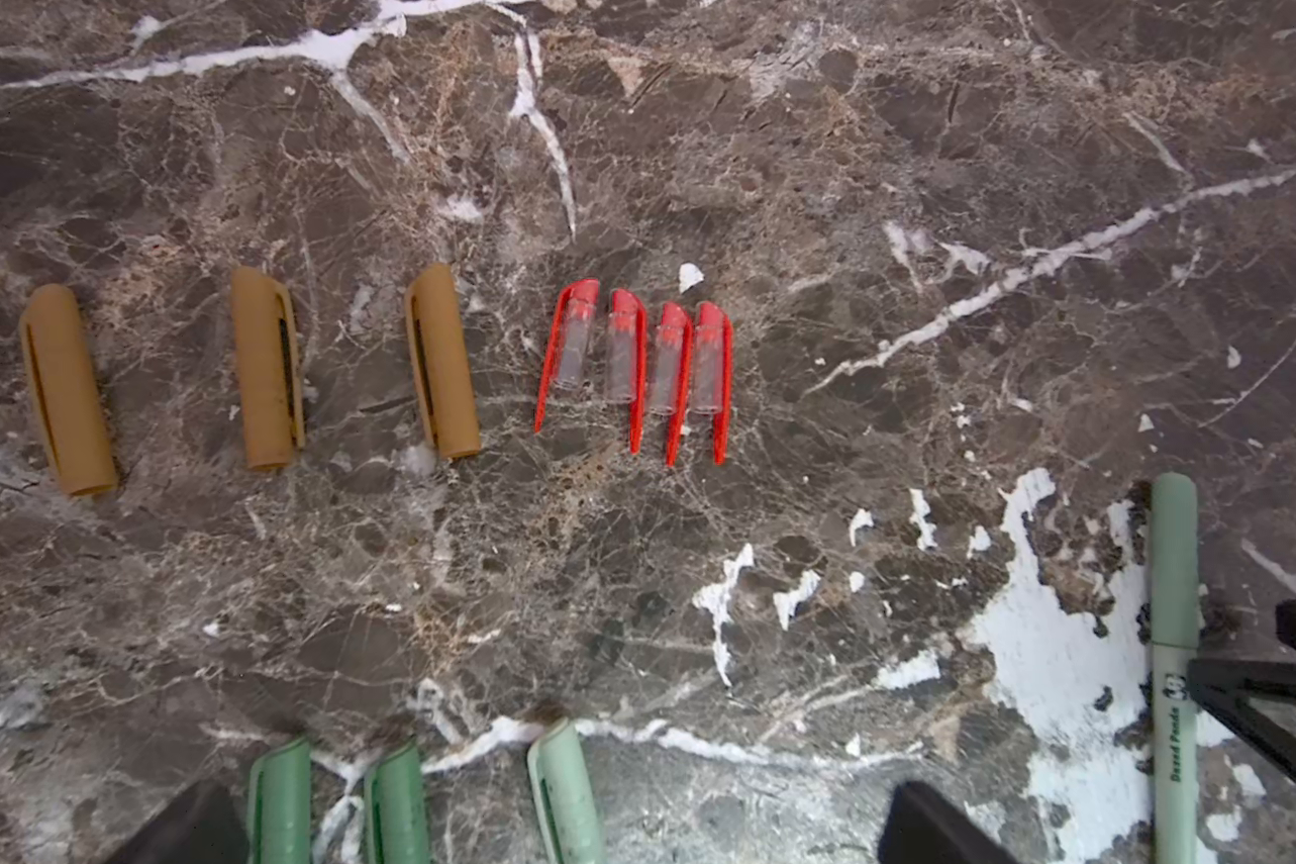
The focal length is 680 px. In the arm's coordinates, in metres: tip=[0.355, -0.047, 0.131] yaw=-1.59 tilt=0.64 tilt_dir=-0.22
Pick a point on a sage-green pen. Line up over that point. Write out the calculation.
Sage-green pen: at (1176, 497)
Spot straight below the gripper: (486, 669)
Error right in the image ~ 0.253 m
Error up in the image ~ 0.052 m
Image right, in the arm's axes = (cos(yaw), sin(yaw)) = (cos(-1.59), sin(-1.59)) = (-0.019, -1.000)
Image up, in the arm's axes = (-sin(yaw), cos(yaw)) = (1.000, -0.019)
Move = error right * image right + error up * image up = 0.253 * (-0.019, -1.000) + 0.052 * (1.000, -0.019) = (0.047, -0.254) m
Goal = tip + move = (0.355, -0.047) + (0.047, -0.254) = (0.402, -0.301) m
Distance to move = sqrt(0.047**2 + (-0.254)**2) = 0.258 m
Lined up before moving (within 0.02 m)? 0.258 >= 0.02, so no
